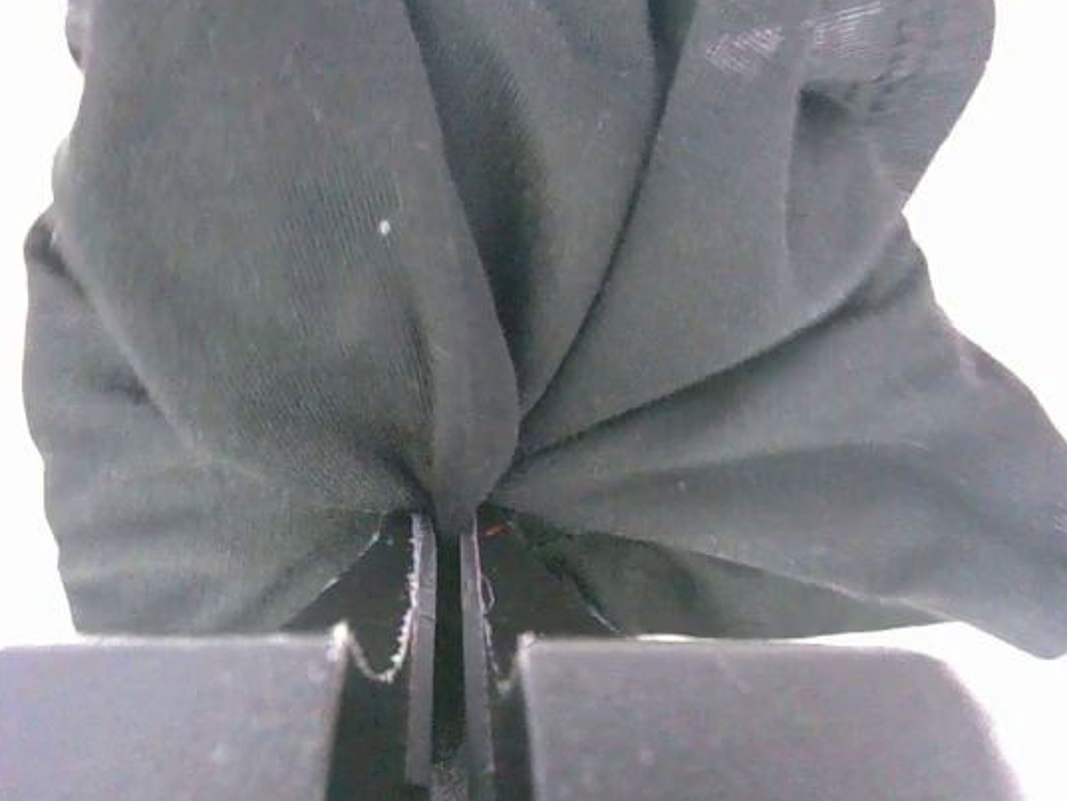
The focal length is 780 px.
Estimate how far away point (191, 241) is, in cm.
10.5
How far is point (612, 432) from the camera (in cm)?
13.1
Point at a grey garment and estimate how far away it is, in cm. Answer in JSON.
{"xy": [448, 213], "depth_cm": 10.3}
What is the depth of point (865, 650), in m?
0.03
